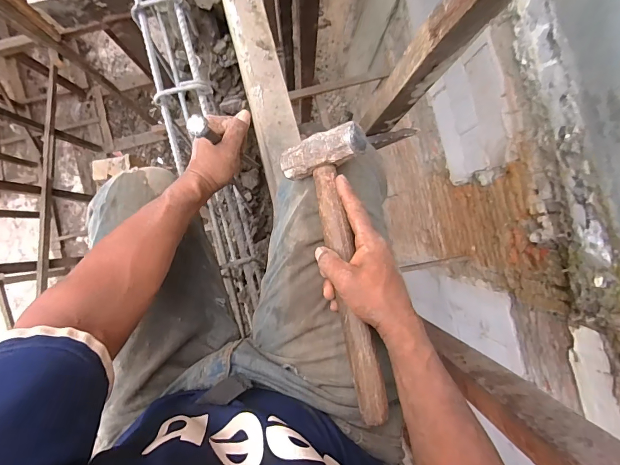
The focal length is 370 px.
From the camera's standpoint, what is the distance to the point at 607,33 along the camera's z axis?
936 mm

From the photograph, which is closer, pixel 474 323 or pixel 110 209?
pixel 110 209

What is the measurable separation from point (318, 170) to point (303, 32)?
122.8 centimetres

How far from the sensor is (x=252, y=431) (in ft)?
1.02

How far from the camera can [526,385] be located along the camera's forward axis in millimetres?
584

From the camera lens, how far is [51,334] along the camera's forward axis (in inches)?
10.91

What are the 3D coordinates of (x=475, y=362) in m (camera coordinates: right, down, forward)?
(0.305, 0.241, 0.702)

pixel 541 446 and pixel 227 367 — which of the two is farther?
pixel 541 446

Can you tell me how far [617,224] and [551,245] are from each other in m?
0.37

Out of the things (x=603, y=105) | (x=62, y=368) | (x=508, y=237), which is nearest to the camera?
(x=62, y=368)

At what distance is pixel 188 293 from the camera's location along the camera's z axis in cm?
48.1

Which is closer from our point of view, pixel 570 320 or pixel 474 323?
pixel 570 320

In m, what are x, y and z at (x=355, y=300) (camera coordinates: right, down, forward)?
(0.044, 0.066, 0.366)

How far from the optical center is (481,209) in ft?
6.08

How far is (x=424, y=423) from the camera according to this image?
1.156 feet

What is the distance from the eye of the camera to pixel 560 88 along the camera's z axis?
1.11 meters

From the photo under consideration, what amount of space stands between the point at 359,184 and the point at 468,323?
2093 millimetres

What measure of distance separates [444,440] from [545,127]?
1.21 m

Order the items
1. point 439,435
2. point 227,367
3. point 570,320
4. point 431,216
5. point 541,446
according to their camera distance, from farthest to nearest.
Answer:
point 431,216 → point 570,320 → point 541,446 → point 227,367 → point 439,435

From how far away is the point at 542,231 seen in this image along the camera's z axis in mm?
1413

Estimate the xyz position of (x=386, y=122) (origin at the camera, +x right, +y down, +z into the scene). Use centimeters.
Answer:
(17.5, -25.5, 86.8)

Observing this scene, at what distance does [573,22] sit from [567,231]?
2.070ft

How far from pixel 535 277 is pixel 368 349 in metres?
1.43
